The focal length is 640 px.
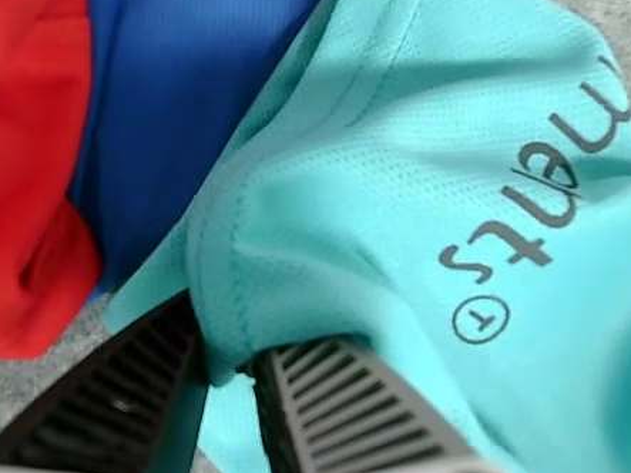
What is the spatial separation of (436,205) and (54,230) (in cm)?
8.0

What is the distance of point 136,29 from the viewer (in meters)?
0.151

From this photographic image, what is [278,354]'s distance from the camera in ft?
0.354

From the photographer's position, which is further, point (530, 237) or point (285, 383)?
point (530, 237)

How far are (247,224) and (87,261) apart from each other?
4.5 centimetres

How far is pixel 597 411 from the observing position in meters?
0.161

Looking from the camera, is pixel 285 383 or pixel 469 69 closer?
pixel 285 383

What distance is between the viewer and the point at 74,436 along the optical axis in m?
0.085

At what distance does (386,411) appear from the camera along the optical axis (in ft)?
0.303

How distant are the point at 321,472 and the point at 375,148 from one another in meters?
0.068

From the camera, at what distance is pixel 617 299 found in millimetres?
158

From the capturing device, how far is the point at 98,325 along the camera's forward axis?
0.150m

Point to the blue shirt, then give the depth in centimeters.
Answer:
(178, 52), 15.2 centimeters

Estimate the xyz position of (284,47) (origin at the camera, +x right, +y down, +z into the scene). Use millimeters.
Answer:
(-8, -47, 156)

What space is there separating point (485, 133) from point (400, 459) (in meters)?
0.085

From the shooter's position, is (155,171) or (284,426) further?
(155,171)

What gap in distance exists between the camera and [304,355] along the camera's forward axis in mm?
106

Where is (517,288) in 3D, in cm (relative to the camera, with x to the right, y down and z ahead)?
(4.4, 1.1, 14.7)
